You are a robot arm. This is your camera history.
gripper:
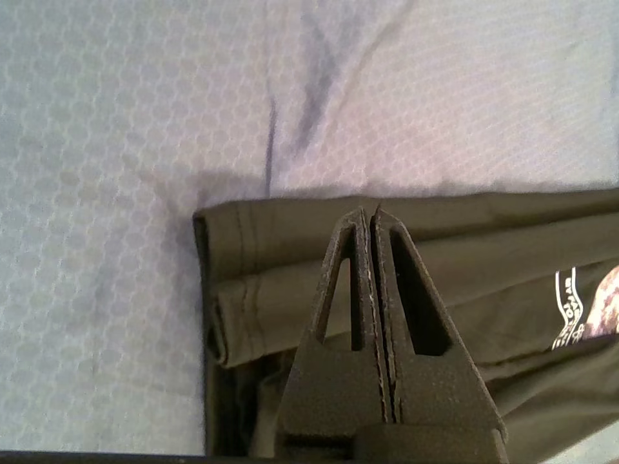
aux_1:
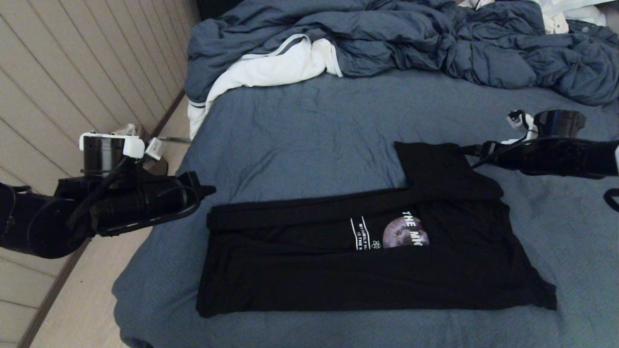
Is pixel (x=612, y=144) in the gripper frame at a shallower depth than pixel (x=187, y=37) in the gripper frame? no
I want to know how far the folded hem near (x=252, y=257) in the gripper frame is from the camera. ~7.7 inches
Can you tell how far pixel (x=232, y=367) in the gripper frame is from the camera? ~7.9 inches
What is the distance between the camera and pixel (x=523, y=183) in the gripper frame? ~12.4 inches
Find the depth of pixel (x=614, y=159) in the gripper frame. ~15.1 inches
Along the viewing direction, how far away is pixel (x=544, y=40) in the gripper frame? ~12.1 inches
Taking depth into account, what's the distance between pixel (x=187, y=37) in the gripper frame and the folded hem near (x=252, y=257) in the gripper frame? ~3.9 inches
